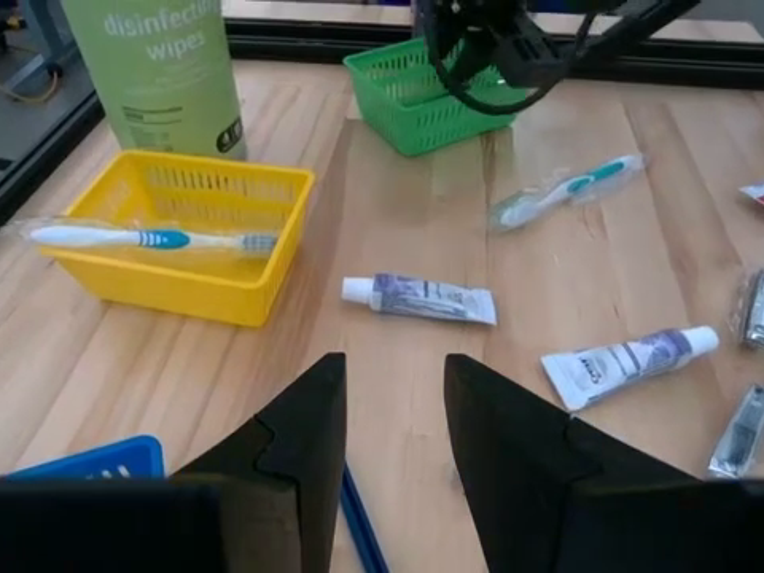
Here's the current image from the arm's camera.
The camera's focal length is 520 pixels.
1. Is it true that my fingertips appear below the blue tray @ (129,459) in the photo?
no
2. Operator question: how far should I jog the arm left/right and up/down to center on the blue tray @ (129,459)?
left: 109 mm; down: 92 mm
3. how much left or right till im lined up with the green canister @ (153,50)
left: 148 mm
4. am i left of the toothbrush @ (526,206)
yes
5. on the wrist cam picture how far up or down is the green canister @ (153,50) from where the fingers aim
up: 92 mm
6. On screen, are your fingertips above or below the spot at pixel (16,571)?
above
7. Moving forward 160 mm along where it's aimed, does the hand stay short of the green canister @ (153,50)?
yes
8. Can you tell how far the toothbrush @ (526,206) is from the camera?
410 mm
